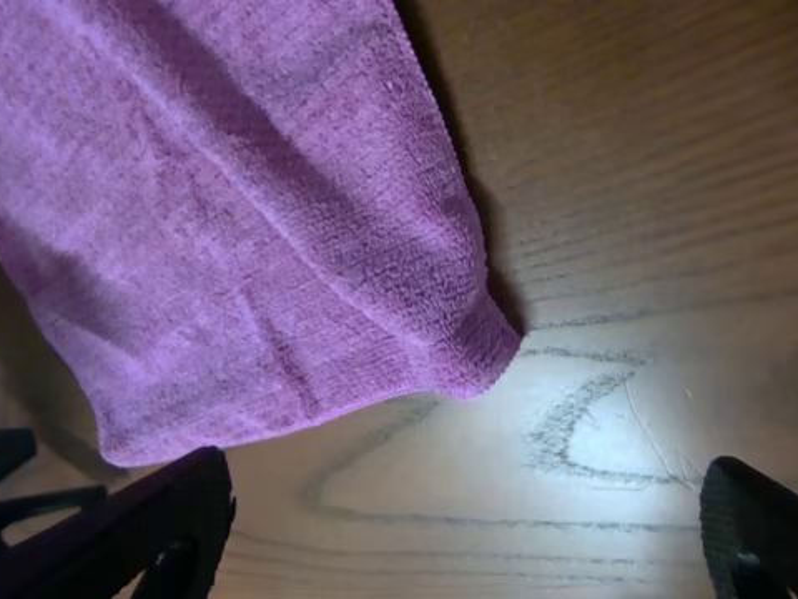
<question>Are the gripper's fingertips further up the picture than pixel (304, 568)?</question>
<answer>yes</answer>
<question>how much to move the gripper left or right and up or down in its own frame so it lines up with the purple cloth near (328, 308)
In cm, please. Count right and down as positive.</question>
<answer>[-5.9, 3.0]</answer>
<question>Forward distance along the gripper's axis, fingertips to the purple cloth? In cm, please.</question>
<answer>13.8</answer>
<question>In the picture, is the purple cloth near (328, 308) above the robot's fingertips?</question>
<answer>yes</answer>
